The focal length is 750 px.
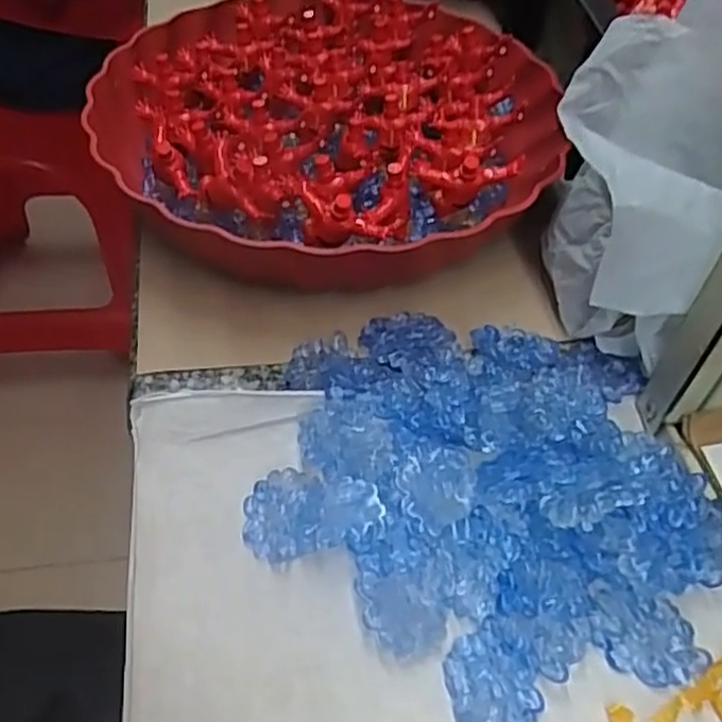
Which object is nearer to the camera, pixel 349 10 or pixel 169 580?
pixel 169 580

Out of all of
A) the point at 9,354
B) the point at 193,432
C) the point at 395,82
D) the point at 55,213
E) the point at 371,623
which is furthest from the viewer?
the point at 55,213

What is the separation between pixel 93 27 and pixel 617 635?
2.621 ft

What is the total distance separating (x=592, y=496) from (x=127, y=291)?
37.99 inches

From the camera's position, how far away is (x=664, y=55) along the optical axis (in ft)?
0.97

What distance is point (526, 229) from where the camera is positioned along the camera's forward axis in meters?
0.38

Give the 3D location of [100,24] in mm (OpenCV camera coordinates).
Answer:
(-283, -365, 790)

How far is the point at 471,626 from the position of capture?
0.26m

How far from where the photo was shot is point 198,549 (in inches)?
10.70

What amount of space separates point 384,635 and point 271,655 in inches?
1.53

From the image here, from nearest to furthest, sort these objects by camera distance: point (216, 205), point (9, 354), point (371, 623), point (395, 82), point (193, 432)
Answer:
point (371, 623), point (193, 432), point (216, 205), point (395, 82), point (9, 354)

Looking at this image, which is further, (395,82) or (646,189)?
(395,82)

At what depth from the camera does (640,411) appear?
329 millimetres

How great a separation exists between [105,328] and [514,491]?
3.265 ft

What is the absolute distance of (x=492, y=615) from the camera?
0.26m

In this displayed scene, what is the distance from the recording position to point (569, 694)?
0.25 metres

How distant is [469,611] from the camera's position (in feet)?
0.86

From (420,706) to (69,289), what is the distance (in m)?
1.36

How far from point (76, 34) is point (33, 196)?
0.67 meters

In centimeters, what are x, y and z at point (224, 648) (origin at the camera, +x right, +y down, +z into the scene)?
(-4.6, 9.7, 24.9)

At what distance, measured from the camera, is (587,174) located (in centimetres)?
35.4

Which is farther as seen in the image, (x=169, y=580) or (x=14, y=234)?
(x=14, y=234)

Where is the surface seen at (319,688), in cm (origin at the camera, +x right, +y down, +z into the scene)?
(-1.4, 10.8, 24.5)
